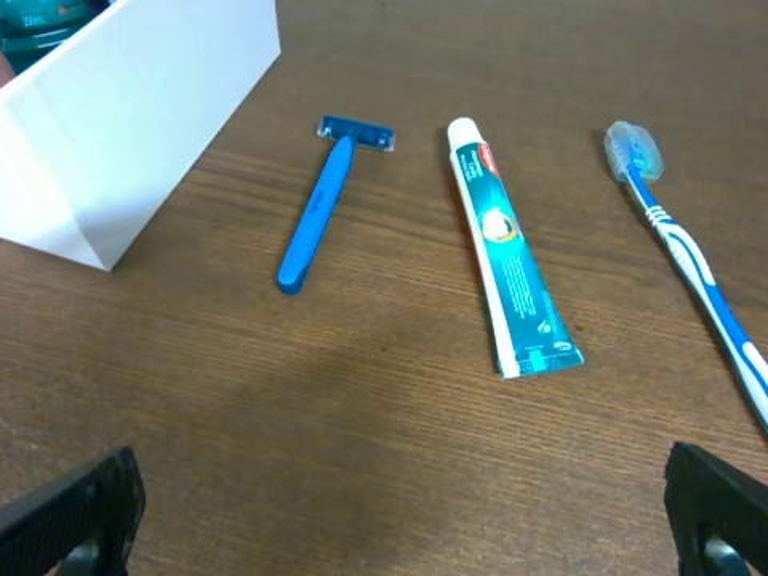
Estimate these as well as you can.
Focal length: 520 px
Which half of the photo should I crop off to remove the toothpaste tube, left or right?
right

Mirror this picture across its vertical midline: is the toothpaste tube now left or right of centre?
left

